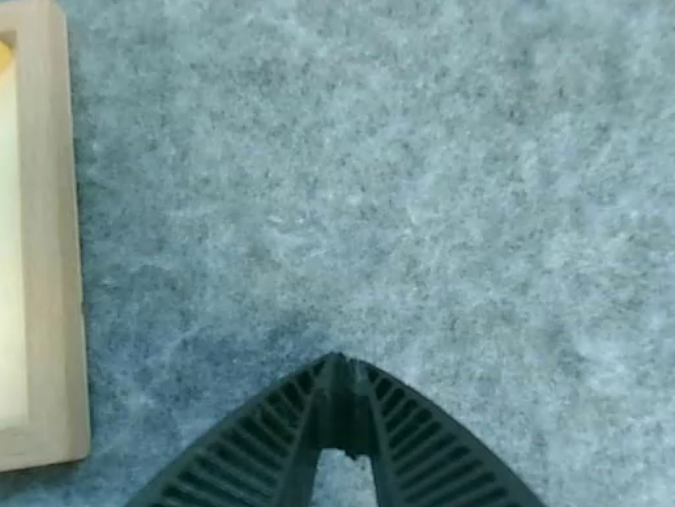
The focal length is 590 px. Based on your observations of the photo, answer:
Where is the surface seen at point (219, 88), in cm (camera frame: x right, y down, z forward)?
(-3.1, -4.4, 16.0)

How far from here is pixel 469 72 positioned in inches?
5.89

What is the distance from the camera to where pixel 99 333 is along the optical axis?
0.498 feet

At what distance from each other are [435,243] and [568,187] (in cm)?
3.5

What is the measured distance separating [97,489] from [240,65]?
0.111m

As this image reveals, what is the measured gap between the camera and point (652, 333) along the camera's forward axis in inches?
5.12

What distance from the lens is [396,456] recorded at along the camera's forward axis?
0.095m

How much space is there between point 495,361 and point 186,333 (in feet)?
0.247

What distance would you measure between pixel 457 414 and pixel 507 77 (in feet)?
0.277

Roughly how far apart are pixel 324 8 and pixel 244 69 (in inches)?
1.06

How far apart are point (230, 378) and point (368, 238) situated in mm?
48

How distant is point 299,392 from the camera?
11.4 centimetres

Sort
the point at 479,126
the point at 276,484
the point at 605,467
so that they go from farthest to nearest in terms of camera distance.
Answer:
1. the point at 479,126
2. the point at 605,467
3. the point at 276,484

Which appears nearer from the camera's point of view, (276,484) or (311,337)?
(276,484)

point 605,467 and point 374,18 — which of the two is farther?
point 374,18

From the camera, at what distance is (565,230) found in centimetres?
13.8

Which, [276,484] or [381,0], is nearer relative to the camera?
[276,484]

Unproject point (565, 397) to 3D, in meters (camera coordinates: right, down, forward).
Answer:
(0.052, 0.033, 0.131)

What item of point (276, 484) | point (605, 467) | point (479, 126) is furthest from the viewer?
point (479, 126)

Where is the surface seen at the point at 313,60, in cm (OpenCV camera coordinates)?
(-0.6, -5.1, 15.7)

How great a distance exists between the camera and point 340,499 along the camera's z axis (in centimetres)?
13.4

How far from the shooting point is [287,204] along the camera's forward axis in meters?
0.151

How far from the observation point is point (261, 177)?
6.03 inches
